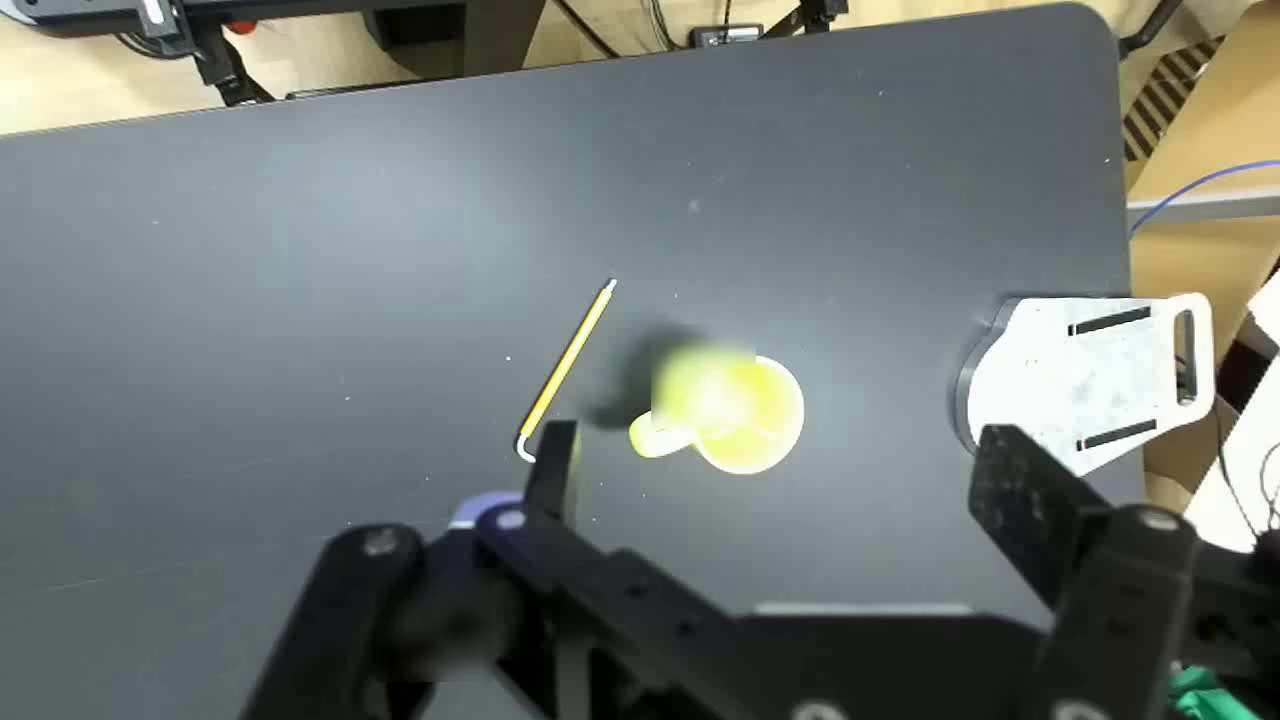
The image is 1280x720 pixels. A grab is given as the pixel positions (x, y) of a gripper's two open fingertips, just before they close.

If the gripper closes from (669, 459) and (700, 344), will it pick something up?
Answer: Yes

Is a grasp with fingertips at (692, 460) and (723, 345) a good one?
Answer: Yes

